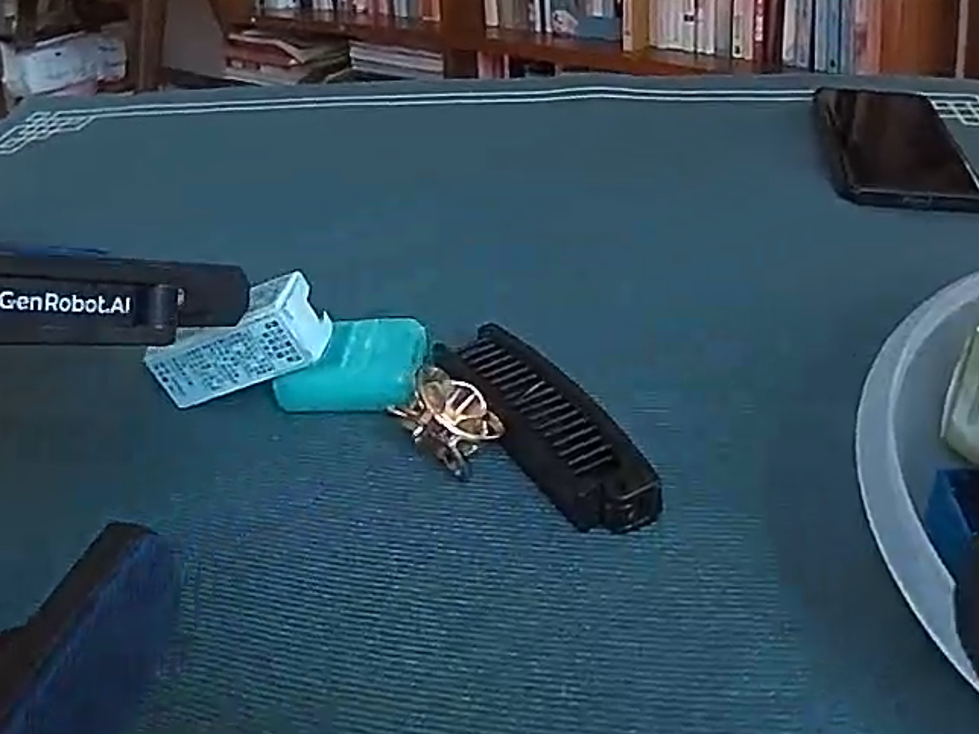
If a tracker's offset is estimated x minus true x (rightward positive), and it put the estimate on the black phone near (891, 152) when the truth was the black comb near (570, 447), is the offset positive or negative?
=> positive
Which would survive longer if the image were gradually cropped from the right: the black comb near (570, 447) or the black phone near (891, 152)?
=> the black comb
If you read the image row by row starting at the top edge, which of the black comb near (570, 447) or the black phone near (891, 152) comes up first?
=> the black phone
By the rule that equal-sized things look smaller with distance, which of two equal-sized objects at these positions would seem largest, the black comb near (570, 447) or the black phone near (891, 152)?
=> the black comb
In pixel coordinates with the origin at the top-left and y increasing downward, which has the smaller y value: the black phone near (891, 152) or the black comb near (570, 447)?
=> the black phone
